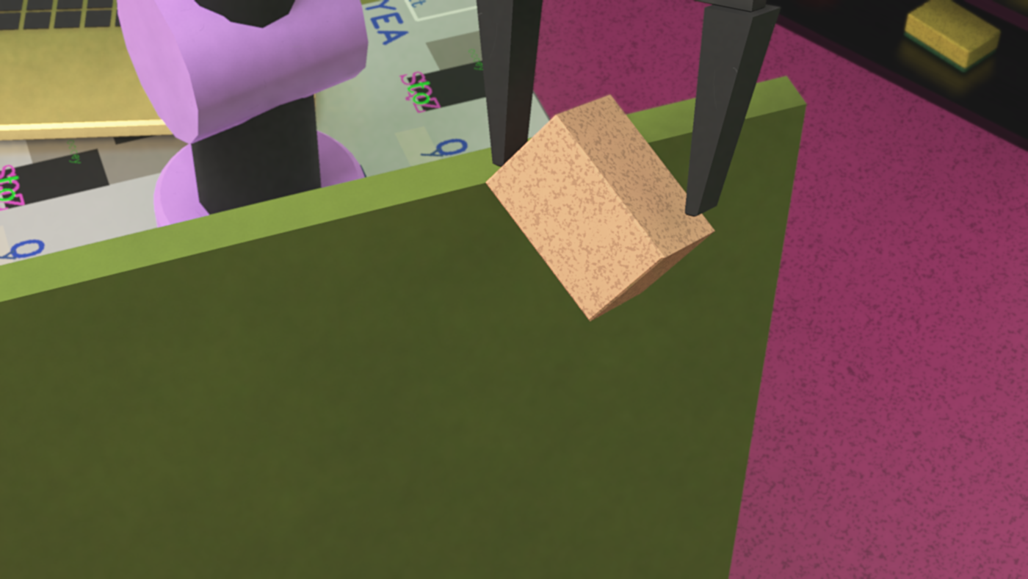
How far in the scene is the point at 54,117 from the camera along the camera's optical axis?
1169mm

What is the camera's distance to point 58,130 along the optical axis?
1.167 meters

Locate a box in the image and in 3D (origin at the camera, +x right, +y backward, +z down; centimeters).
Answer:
(598,206), at (3.1, -71.5, -3.1)

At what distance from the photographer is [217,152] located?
40.81 inches

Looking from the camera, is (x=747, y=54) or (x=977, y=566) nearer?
(x=747, y=54)

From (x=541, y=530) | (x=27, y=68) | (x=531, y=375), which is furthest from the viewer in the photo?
(x=27, y=68)

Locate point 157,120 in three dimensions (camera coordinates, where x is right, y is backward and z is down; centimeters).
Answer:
(-21.4, -116.9, -10.1)

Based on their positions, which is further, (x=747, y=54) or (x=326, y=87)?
(x=326, y=87)

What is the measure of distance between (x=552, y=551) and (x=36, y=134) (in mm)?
406

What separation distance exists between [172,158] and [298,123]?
116mm

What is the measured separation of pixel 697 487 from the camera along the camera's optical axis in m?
1.043

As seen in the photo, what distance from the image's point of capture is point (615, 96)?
7.802ft

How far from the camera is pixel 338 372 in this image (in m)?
0.872

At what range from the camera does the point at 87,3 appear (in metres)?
1.244

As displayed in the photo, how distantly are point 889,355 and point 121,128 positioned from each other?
1.137m

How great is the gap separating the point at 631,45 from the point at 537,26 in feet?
5.641

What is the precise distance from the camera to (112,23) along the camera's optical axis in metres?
1.231

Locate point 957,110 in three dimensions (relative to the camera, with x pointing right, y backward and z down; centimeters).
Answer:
(53.6, -235.7, -21.6)
